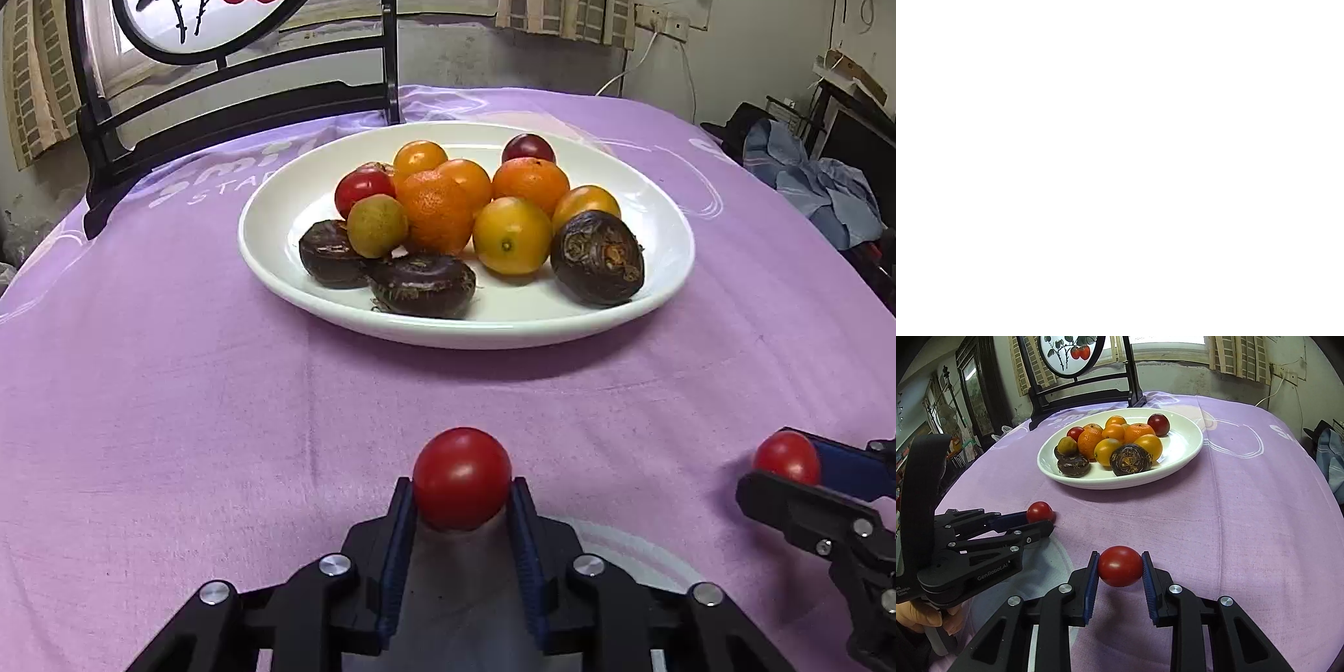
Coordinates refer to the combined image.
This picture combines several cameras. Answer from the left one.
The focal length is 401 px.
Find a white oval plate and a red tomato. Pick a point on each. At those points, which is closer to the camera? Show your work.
White oval plate: at (660, 296), depth ≈ 14.0 cm
Red tomato: at (461, 477), depth ≈ 10.6 cm
Comparison: 10.6 < 14.0
Closer to the camera: red tomato
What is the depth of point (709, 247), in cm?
22.7
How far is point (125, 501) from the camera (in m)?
0.117
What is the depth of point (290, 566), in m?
0.112
